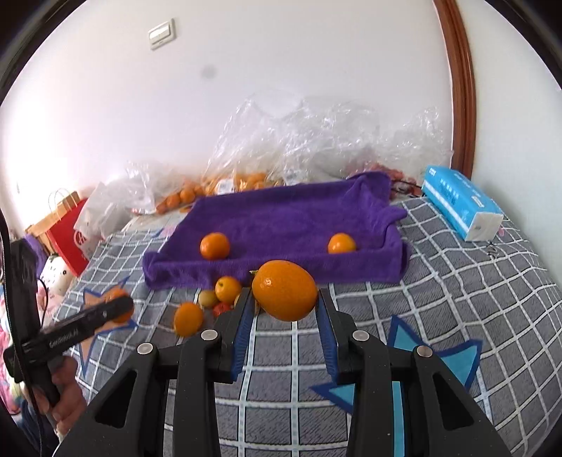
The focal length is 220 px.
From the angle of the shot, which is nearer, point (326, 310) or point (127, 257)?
point (326, 310)

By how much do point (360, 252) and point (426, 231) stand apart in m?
0.148

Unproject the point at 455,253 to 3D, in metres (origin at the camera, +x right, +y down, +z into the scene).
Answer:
(0.228, 0.018, 0.225)

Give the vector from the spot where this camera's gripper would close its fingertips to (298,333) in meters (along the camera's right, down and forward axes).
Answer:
(0.012, 0.055, 0.070)

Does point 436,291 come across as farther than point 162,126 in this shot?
No

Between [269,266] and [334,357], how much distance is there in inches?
2.26

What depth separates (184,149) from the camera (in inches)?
21.00

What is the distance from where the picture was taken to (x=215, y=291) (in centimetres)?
23.4

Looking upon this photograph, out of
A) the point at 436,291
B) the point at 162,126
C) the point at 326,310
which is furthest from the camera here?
the point at 162,126

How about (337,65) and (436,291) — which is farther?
(337,65)

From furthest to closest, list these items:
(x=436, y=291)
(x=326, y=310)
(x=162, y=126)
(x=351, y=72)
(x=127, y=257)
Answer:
(x=162, y=126) > (x=351, y=72) > (x=127, y=257) > (x=436, y=291) > (x=326, y=310)

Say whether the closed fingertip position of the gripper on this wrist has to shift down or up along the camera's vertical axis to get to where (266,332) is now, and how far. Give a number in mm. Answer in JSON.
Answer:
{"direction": "down", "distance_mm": 57}

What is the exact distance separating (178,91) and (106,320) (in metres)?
0.572

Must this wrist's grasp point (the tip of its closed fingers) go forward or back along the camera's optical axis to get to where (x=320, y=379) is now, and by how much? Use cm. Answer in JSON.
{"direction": "forward", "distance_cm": 2.6}

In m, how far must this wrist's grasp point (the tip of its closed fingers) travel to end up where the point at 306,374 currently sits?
0.088

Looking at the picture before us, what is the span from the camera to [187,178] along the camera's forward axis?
51.5 centimetres

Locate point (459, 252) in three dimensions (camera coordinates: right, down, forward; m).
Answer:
(0.239, 0.018, 0.226)

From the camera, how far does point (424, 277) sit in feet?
0.698

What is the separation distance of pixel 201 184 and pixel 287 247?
1.115ft

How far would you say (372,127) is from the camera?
321 mm

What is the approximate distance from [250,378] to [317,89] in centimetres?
56.2

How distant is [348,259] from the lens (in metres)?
0.230

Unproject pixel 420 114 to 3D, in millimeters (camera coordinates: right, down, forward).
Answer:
(317, -292, 368)

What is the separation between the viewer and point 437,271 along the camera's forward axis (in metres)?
0.207

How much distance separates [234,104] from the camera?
46.1 cm

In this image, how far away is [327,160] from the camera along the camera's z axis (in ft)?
1.322

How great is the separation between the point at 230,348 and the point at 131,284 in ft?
1.062
